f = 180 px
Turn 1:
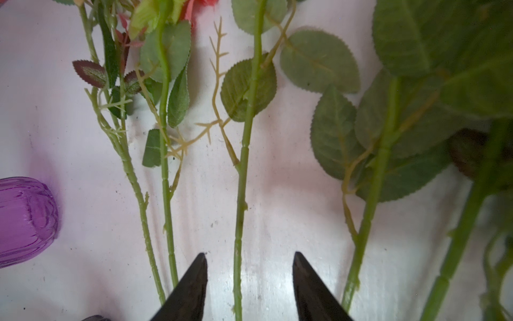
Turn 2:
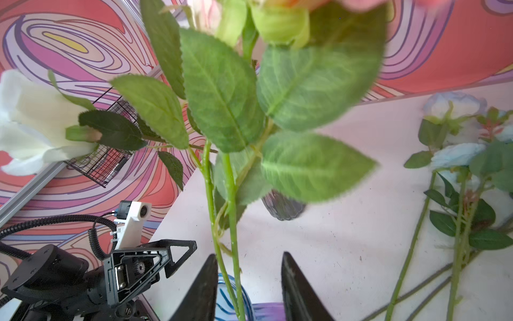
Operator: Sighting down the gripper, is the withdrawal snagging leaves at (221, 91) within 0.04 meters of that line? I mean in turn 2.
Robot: no
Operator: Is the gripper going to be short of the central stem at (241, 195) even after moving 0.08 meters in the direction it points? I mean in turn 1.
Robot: no
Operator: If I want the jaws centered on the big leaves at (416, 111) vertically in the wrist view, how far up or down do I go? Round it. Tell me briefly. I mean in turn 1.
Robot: 0.07 meters up relative to the gripper axis.
